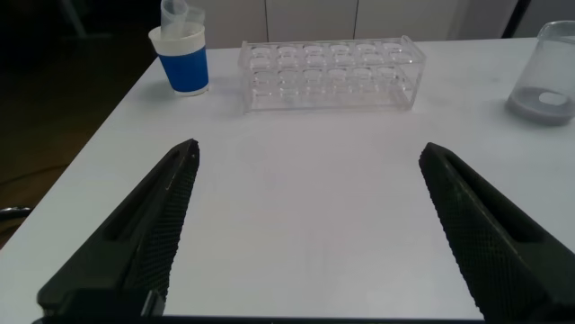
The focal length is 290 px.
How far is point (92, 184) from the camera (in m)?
0.319
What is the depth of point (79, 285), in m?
0.062
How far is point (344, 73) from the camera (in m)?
0.380
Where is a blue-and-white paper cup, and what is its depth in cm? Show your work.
Pixel: (181, 52)
Opposite edges: (161, 62), (206, 58)
Size in the image = √((206 − 161)² + (62 − 58)²) = 45 px
Actual size ≈ 6.4 cm
Depth = focal length × actual size / size in the image = 290 × 6.4 / 45 = 41.2 cm
